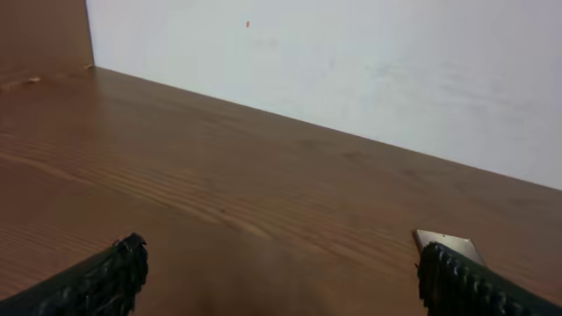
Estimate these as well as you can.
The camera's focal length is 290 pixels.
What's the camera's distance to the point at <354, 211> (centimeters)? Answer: 38.7 centimeters
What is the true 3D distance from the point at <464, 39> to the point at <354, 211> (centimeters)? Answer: 37.0 centimeters
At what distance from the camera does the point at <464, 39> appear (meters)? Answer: 0.492 meters
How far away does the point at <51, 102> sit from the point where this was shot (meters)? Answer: 0.481 meters
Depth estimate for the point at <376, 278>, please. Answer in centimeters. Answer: 30.0 centimeters
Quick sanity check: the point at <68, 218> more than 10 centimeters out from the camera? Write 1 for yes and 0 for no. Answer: 1
